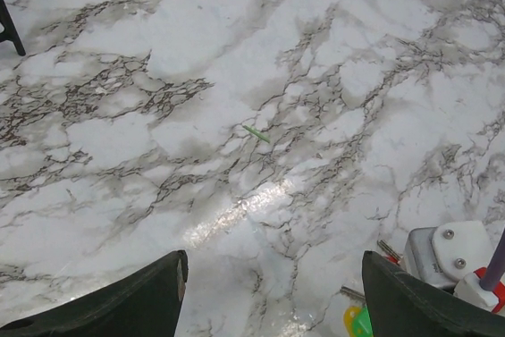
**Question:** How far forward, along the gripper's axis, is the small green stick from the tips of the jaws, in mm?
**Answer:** 183 mm forward.

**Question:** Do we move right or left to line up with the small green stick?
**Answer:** left

